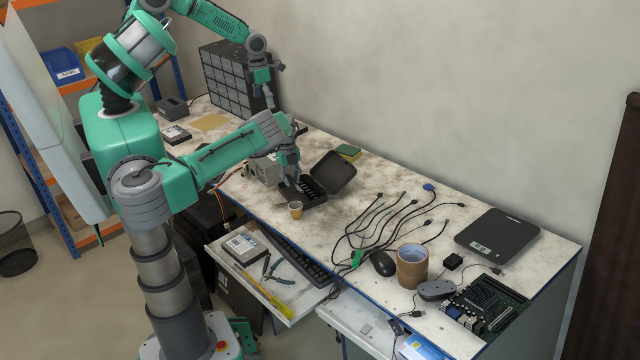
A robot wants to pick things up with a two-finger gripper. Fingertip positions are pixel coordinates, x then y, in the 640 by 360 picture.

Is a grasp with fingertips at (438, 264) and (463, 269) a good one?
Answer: Yes

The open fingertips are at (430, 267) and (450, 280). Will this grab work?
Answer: No

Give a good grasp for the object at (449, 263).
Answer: [[438, 265], [468, 262]]

